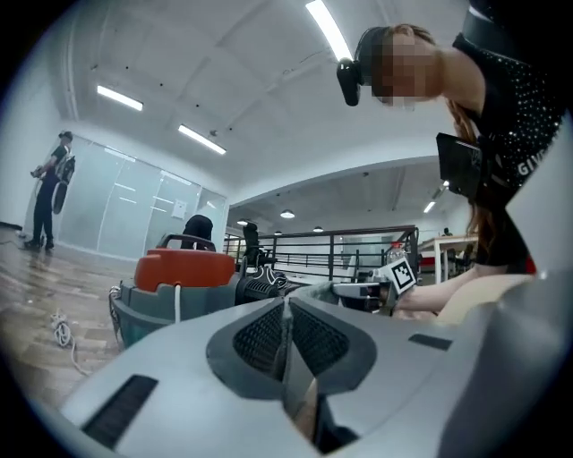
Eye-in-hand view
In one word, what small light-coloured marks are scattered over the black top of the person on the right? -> Dots
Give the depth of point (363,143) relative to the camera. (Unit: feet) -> 7.3
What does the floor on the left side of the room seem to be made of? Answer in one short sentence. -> The floor seems to be made of wood or wood-look planks.
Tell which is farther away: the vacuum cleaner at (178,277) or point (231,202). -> point (231,202)
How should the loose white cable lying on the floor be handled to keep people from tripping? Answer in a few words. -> Coil it and move it aside.
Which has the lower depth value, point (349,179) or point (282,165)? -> point (282,165)
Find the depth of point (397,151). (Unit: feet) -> 6.0
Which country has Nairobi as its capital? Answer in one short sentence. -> Nairobi is the capital of Kenya.
